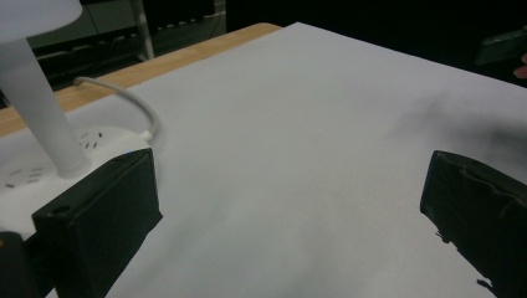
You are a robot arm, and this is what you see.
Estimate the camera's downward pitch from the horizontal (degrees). 42°
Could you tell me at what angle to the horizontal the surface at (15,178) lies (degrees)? 1°
